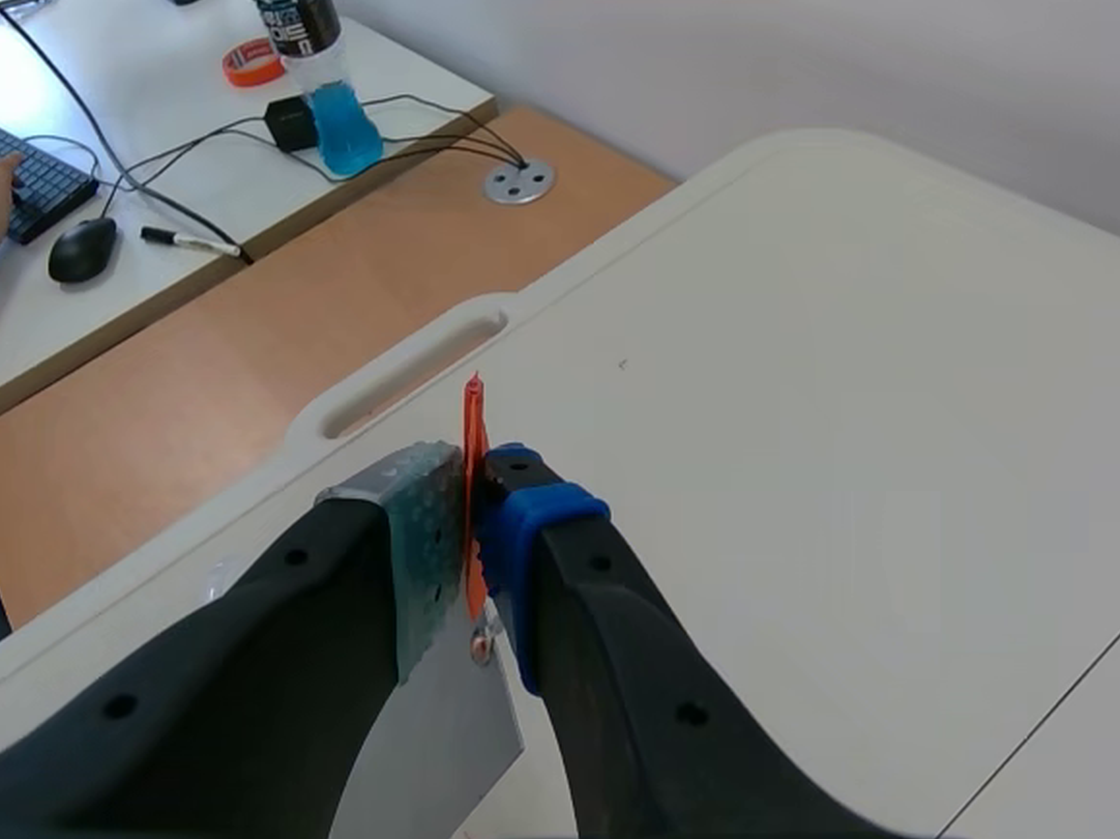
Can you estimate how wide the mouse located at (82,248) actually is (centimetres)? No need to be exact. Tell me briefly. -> The estimated width of the mouse located at (82,248) is 6 centimetres.
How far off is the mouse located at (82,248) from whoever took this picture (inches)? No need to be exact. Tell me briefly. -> Seen from the camera, the mouse located at (82,248) lies at a depth of 32 inches.
